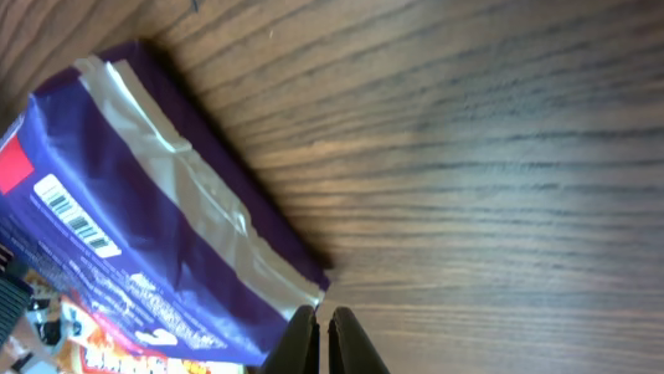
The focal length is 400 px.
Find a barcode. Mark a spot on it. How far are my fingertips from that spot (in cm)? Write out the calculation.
Where the fingertips would meet: at (320, 329), depth ~ 9.5 cm
Barcode: at (53, 194), depth ~ 13.9 cm
Ahead = object depth - fingertip depth = 13.9 - 9.5 = 4.4 cm
Right of the fingertips ~ -9.3 cm
Down from the fingertips ~ -3.0 cm
Total distance = sqrt(ahead**2 + right**2 + down**2) = sqrt(4.4**2 + (-9.3)**2 + (-3.0)**2) = 10.7 cm
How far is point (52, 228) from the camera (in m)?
0.15
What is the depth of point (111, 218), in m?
0.13
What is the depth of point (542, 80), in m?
0.10
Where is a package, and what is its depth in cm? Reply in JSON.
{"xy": [111, 189], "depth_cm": 13.2}
